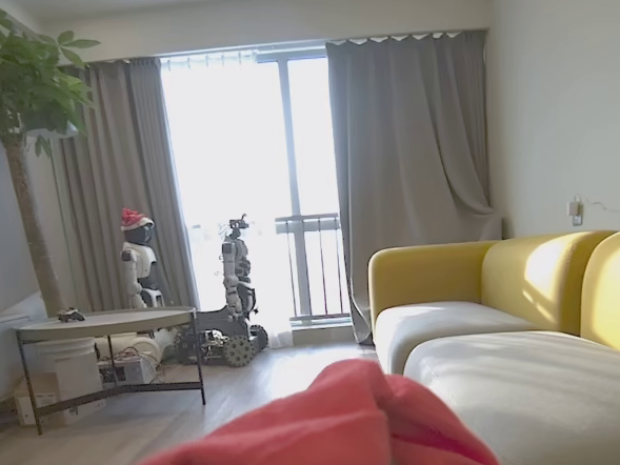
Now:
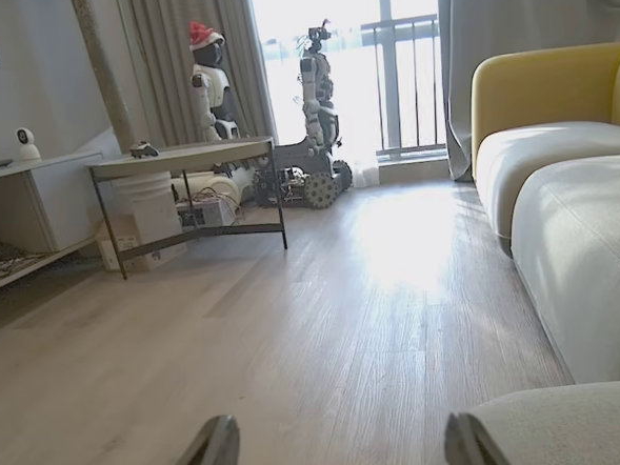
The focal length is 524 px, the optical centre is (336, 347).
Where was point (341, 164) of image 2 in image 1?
[258, 328]
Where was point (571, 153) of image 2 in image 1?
[445, 331]
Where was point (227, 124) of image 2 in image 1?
[153, 292]
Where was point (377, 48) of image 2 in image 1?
[289, 236]
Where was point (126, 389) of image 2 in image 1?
out of view
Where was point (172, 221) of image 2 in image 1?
[93, 378]
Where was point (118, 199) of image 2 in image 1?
[41, 358]
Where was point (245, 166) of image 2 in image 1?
[167, 329]
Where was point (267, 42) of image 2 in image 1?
[193, 227]
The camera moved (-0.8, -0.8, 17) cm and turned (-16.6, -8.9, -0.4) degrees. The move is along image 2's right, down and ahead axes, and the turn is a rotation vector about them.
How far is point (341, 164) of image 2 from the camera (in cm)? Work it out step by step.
In image 1: (258, 328)
Lens distortion: small
Without the rotation = (258, 328) rotated by (16.6, 8.9, 0.4) degrees = (339, 170)
Parallax in y = 170 - 164 = 6 px, too small to triangulate
Depth ≈ 344.0 cm
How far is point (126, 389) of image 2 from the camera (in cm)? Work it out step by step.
In image 1: out of view, so can't triangulate
Depth ≈ 130.6 cm
